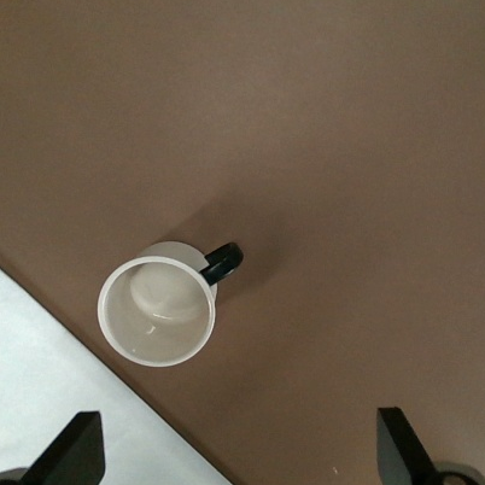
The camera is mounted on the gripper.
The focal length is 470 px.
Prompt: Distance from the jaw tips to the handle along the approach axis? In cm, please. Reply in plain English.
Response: Measured along the approach axis, the fingertips are short of the handle by 25 cm.

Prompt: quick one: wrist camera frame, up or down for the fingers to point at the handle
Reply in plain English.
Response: For the fingers to point right at the handle, the wrist-cam view says move up.

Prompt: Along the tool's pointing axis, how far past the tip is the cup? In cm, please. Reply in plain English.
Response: Along the tool axis, the cup sits beyond the tool tip by 30 cm.

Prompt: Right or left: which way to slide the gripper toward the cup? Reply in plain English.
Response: Compared with the jaws, the cup is off to the left.

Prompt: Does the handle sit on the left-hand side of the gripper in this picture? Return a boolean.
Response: true

